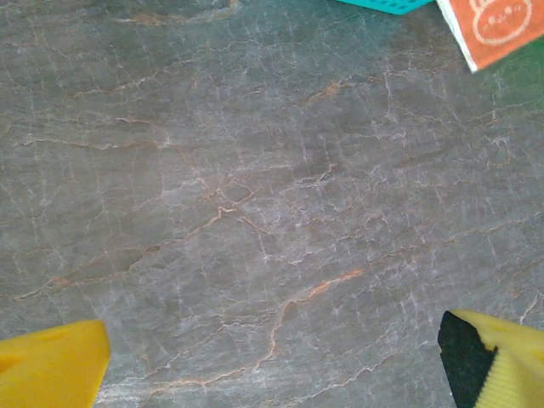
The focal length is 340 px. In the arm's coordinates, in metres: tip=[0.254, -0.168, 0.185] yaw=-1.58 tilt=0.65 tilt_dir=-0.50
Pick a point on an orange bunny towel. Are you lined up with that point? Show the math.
Orange bunny towel: pixel (490, 29)
Going straight down, the gripper lands at: (199, 273)
Offset right in the picture ≈ 0.302 m
Offset up in the picture ≈ 0.247 m
Picture right, in the arm's axes = (cos(yaw), sin(yaw)) = (cos(-1.58), sin(-1.58)) = (-0.009, -1.000)
Picture up, in the arm's axes = (-sin(yaw), cos(yaw)) = (1.000, -0.009)
Move = offset right · picture right + offset up · picture up = 0.302 · (-0.009, -1.000) + 0.247 · (1.000, -0.009) = (0.244, -0.304) m
Goal = tip + move = (0.254, -0.168) + (0.244, -0.304) = (0.498, -0.472) m
Distance to move = √(0.244² + (-0.304)²) = 0.390 m
Lined up (within 0.02 m)? 0.390 ≥ 0.02, so no
